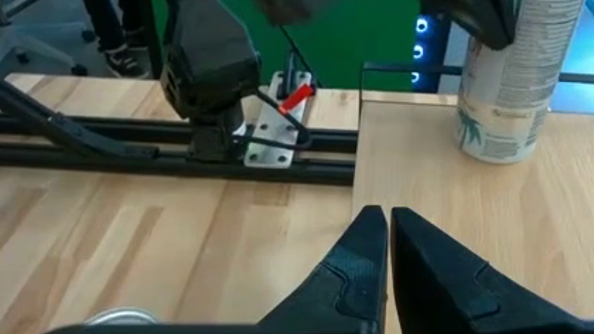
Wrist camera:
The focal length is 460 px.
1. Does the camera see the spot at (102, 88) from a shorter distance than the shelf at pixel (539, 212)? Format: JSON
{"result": false}
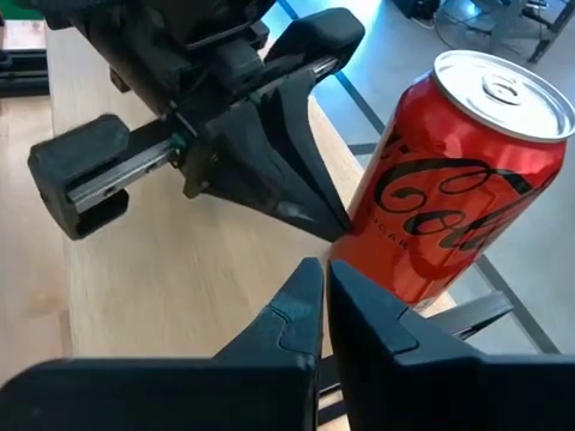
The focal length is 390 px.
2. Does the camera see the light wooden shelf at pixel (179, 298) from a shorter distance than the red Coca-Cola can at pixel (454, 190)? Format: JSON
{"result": false}
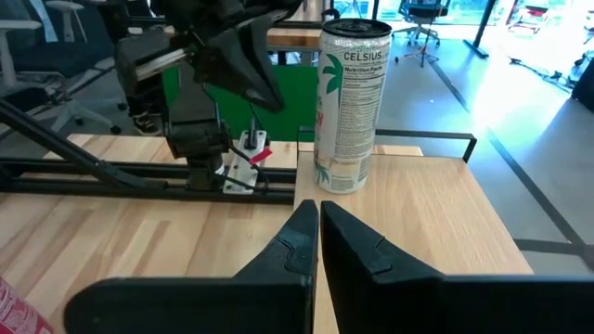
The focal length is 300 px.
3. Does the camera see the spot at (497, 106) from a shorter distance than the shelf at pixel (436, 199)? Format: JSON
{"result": false}
